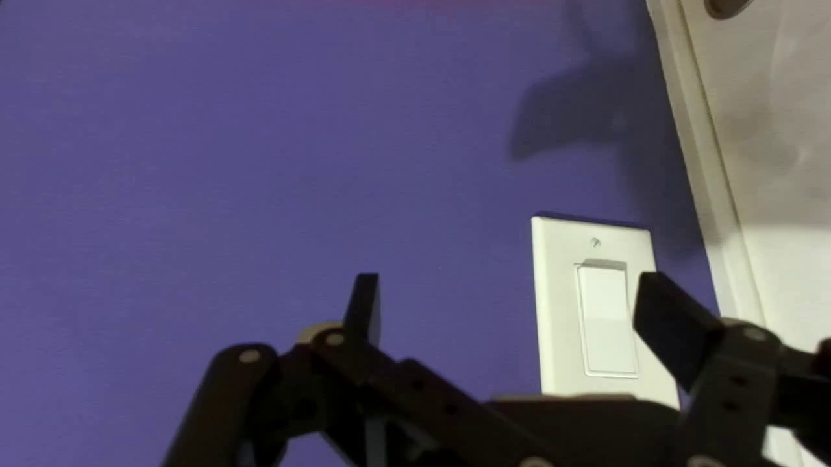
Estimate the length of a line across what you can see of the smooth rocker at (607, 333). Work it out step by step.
Physical size ≈ 6.3 cm
Edges: (600, 266), (612, 376)
Size in pixels = √((612 - 600)² + (376 - 266)²) = 111 px
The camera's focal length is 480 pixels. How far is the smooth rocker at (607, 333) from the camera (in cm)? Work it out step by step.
Depth = focal length · physical size / size in pixels = 480 · 6.3 / 111 = 27.2 cm
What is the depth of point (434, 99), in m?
0.31
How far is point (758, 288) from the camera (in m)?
0.29
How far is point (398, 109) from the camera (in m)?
0.30
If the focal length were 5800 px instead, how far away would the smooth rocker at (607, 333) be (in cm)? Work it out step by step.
Depth = focal length · physical size / size in pixels = 5800 · 6.3 / 111 = 329.2 cm
